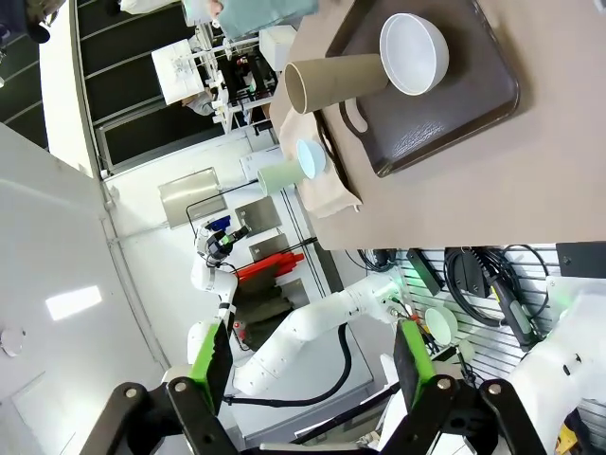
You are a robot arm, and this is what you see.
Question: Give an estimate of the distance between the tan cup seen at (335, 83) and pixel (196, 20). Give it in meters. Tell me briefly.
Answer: Straight-line distance, the tan cup seen at (335, 83) to pixel (196, 20): 2.81m.

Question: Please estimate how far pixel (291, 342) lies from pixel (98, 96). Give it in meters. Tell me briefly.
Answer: Between pixel (291, 342) and pixel (98, 96), the distance is 4.68m.

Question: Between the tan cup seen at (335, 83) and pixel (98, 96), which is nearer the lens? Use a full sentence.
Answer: Checking pixel (98, 96) against the tan cup seen at (335, 83), the one with less depth is the tan cup seen at (335, 83).

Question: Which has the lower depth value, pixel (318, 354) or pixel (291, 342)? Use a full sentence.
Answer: Of pixel (318, 354) and pixel (291, 342), the camera is closer to pixel (291, 342).

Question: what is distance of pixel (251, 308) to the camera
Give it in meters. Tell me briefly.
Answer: From the lens, pixel (251, 308) is about 4.28m away.

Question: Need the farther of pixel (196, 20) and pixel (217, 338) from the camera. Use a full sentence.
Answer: Between pixel (217, 338) and pixel (196, 20), the one that lies farther from the camera is pixel (196, 20).

